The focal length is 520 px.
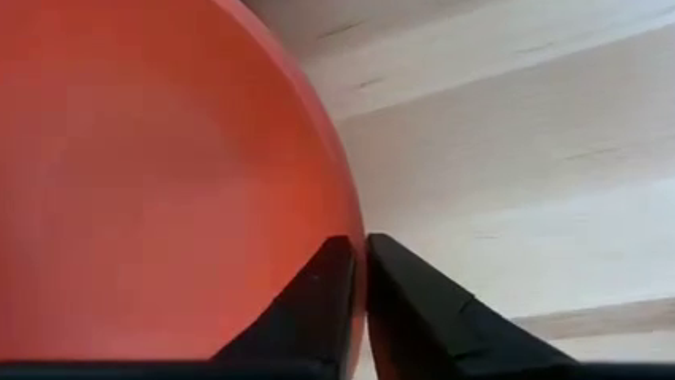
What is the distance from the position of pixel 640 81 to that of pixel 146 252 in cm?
14.6

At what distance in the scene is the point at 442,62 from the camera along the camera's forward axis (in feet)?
0.500

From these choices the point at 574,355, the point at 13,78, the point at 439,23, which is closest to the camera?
the point at 13,78

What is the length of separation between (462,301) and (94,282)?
0.115 metres

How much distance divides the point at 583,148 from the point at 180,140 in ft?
0.382

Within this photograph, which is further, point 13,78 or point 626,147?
point 626,147

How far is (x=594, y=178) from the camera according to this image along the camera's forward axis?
16.0 centimetres

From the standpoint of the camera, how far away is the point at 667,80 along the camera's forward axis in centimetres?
14.4

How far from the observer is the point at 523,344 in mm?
64

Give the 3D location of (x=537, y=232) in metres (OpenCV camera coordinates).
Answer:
(0.064, 0.014, 0.172)

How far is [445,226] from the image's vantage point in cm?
17.7

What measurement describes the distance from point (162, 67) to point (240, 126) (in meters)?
0.024

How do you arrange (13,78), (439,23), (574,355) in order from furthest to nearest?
(574,355)
(439,23)
(13,78)

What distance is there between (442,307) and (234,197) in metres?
0.079

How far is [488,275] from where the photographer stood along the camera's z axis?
0.183m

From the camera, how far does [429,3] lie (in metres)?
0.146

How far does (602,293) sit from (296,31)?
0.132 m

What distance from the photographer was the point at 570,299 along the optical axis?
7.12 inches

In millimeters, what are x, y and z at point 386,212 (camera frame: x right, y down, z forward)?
(16, 8, 179)

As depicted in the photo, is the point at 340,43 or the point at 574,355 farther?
the point at 574,355

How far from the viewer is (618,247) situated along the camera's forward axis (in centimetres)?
16.9

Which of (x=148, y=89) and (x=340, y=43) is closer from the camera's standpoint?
(x=148, y=89)

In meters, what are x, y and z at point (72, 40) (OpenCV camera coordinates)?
(-0.065, -0.036, 0.119)
